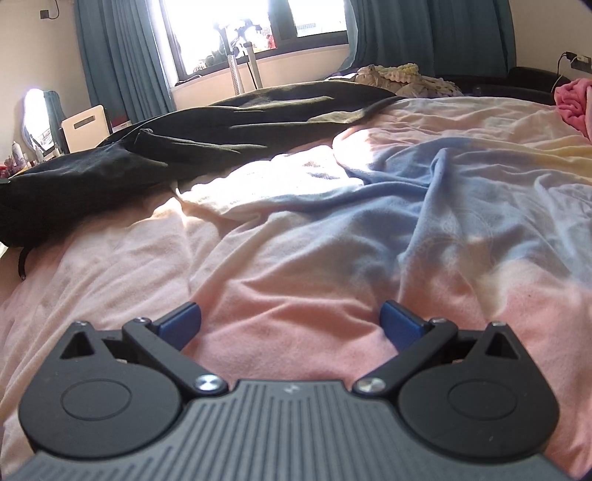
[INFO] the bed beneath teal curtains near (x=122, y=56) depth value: 137.7 centimeters
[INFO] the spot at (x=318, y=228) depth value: 20.0 centimeters
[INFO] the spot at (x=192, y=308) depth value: 12.2 centimeters
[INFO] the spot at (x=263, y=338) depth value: 13.3 centimeters
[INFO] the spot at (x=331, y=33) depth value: 138.3 centimeters
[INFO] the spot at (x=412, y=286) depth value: 14.5 centimeters
